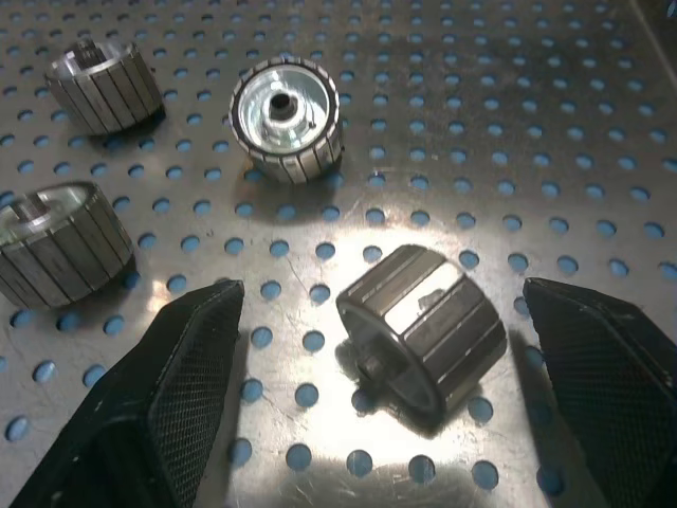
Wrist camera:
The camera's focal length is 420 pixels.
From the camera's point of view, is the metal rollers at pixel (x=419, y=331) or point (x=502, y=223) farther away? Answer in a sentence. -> Comparing how far point (x=502, y=223) and the metal rollers at pixel (x=419, y=331) are from the camera, the farther is point (x=502, y=223).
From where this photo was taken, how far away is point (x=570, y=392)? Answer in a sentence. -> The distance from the camera to point (x=570, y=392) is 8.4 cm.
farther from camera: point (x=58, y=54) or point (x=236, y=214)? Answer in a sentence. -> Out of point (x=58, y=54) and point (x=236, y=214), the one further from the camera is point (x=58, y=54).
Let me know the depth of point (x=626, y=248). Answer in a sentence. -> Along the camera's viewing axis, point (x=626, y=248) is 12.6 cm out.
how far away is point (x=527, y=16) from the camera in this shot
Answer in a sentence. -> Point (x=527, y=16) has a depth from the camera of 19.5 cm.
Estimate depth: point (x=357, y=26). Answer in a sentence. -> Along the camera's viewing axis, point (x=357, y=26) is 19.5 cm out.
